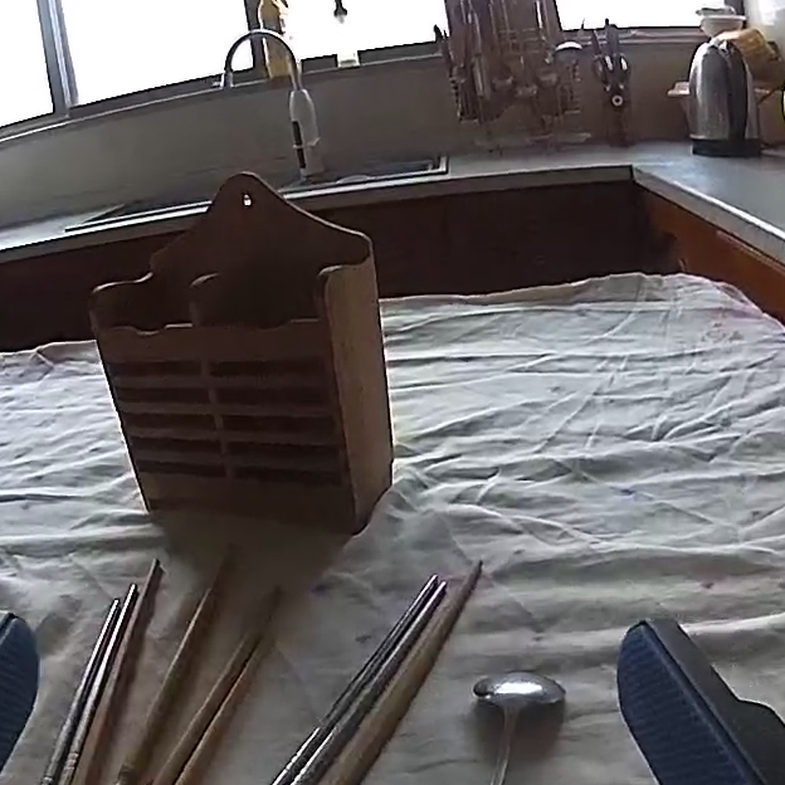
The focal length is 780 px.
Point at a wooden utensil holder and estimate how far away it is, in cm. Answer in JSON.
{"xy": [240, 354], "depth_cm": 39.5}
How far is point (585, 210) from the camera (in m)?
1.33
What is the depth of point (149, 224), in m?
1.48
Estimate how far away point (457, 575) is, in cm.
35.9
